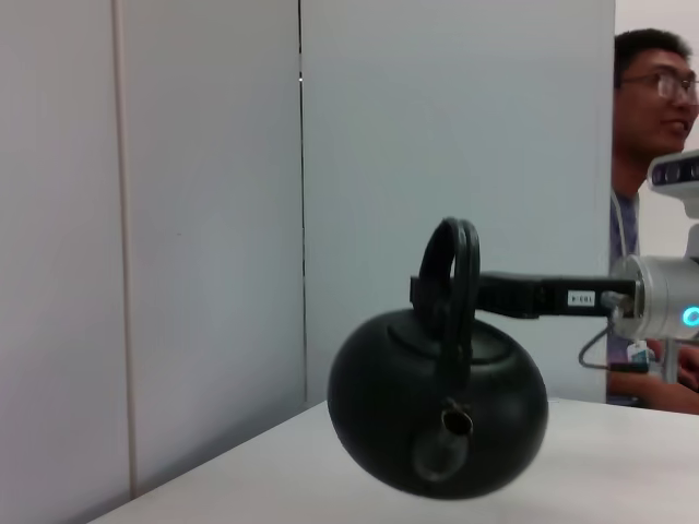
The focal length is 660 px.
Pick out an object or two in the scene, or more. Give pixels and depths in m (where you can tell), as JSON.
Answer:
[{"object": "person", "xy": [651, 88], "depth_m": 0.948}, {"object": "handle", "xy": [450, 262]}]

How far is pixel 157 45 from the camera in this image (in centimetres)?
59.0

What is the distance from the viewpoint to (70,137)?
1.630 ft

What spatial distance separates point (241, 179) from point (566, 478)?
17.36 inches

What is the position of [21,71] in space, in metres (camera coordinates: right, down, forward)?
(-0.217, -0.131, 0.455)

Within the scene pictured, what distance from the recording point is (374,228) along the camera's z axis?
2.862 feet

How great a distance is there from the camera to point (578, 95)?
0.764m

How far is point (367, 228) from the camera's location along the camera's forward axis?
34.45 inches

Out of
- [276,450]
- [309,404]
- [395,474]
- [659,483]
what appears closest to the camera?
[395,474]

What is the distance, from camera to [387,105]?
2.773 feet

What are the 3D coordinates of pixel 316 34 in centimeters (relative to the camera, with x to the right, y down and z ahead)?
(-3.4, -29.9, 86.7)

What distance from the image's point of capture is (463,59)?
0.805 metres

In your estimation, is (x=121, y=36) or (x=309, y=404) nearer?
(x=121, y=36)

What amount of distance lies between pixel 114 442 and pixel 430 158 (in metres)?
0.497

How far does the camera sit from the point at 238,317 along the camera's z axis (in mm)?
735

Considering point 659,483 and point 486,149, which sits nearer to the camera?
point 659,483

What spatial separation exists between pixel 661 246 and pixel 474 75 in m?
1.681

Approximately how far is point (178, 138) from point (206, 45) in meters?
0.111
